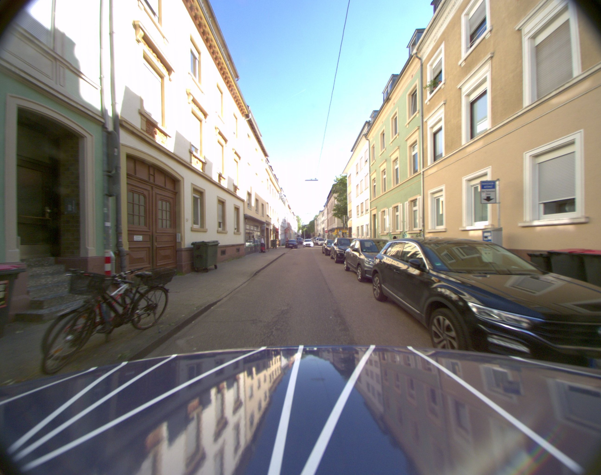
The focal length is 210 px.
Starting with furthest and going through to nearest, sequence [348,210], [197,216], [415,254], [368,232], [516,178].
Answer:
[348,210] → [368,232] → [197,216] → [516,178] → [415,254]

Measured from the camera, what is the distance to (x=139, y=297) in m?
3.20

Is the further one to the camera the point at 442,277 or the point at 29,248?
the point at 29,248

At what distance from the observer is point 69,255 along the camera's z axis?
4828 millimetres

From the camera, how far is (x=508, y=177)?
6.68 m

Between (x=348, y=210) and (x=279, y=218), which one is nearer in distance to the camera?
(x=348, y=210)

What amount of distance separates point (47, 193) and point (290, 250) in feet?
78.6

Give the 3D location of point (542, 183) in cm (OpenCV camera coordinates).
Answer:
(673, -157, 589)

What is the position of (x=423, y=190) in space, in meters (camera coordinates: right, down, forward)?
(6.62, -2.67, 11.47)

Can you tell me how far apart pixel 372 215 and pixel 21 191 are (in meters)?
20.5

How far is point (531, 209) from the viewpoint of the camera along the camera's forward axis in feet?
19.8

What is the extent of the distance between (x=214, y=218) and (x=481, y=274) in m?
11.6

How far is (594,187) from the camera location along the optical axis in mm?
4707

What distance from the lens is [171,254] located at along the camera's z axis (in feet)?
27.1

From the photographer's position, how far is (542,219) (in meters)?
5.95

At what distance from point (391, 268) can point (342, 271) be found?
6196 mm

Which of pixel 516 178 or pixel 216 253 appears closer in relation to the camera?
pixel 516 178

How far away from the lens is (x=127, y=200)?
20.7 feet

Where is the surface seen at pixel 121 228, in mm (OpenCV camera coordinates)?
(-4926, -303, 5760)

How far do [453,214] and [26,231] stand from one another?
13353mm

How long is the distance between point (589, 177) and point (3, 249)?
1174 cm

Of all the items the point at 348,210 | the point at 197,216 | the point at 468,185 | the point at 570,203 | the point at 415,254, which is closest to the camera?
the point at 415,254

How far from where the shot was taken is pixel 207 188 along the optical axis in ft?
36.4
